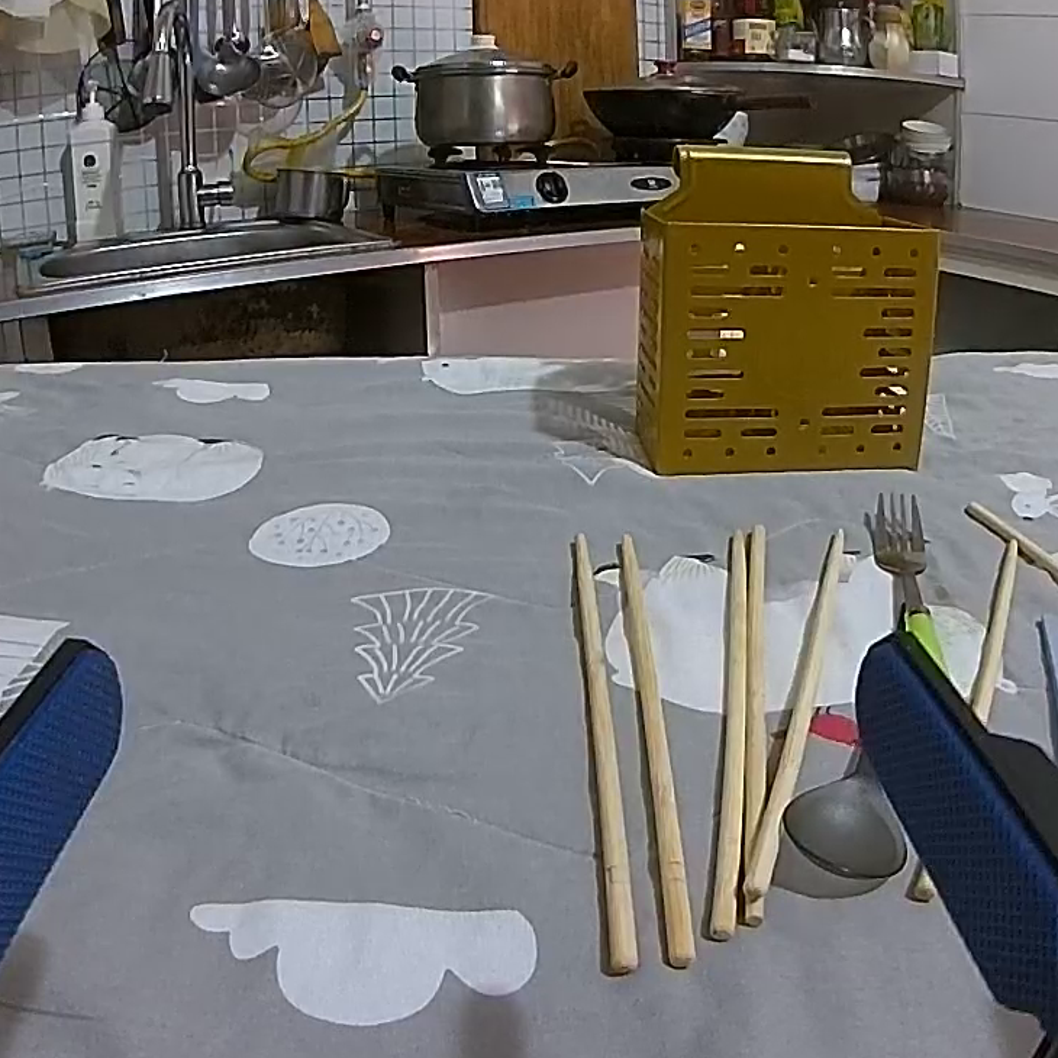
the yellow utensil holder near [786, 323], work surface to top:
144mm
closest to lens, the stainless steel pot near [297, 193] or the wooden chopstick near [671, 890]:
The wooden chopstick
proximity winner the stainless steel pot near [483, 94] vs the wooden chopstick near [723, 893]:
The wooden chopstick
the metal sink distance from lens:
1284mm
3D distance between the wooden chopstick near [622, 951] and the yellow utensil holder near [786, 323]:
330mm
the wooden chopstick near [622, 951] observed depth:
174mm
